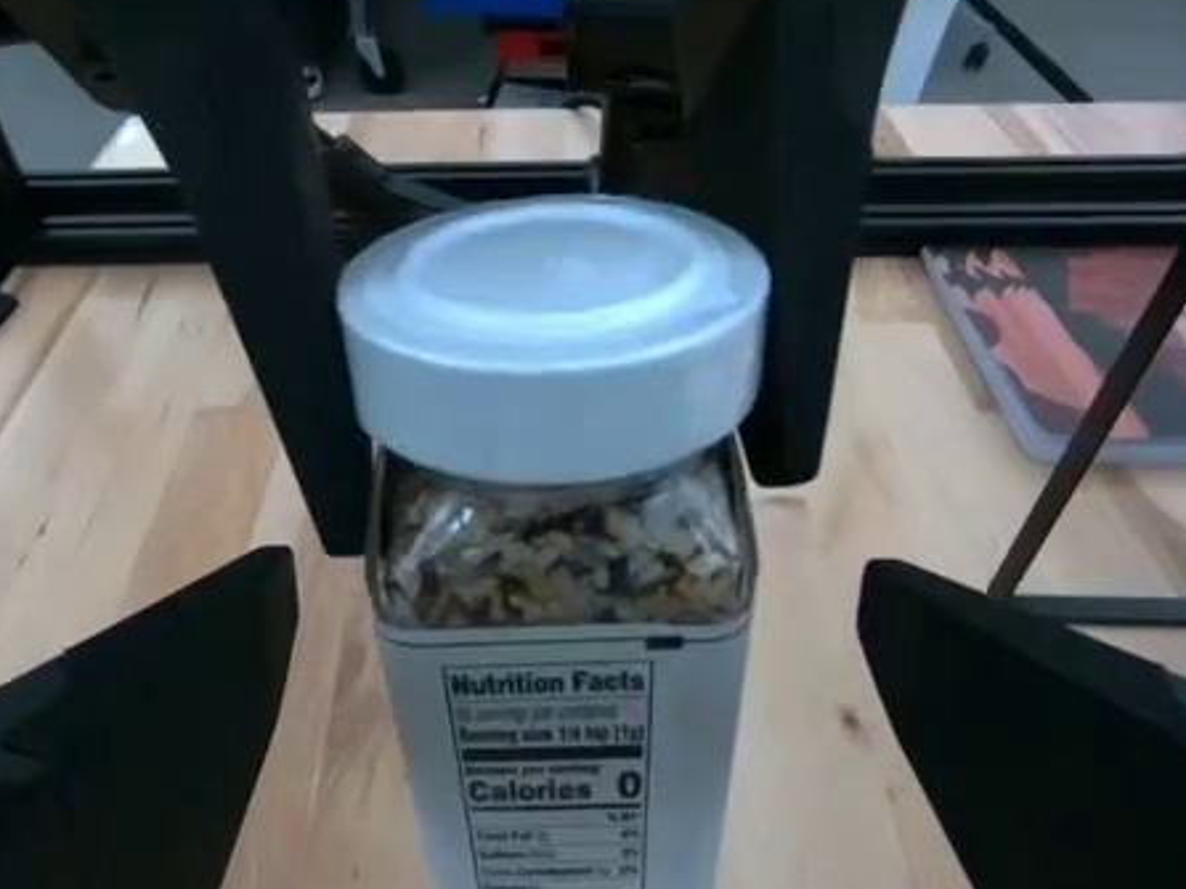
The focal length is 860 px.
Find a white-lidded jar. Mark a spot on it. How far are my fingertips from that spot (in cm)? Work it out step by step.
Where the fingertips would meet: at (585, 592), depth ~ 10.9 cm
White-lidded jar: at (555, 317), depth ~ 7.9 cm
Ahead = object depth - fingertip depth = 7.9 - 10.9 = -3.0 cm
Right of the fingertips ~ -0.6 cm
Down from the fingertips ~ -3.0 cm
Straight-line distance = sqrt(ahead**2 + right**2 + down**2) = sqrt((-3.0)**2 + (-0.6)**2 + (-3.0)**2) = 4.3 cm
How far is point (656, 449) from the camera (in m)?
0.077
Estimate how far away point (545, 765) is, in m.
0.099
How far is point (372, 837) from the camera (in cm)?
26.1
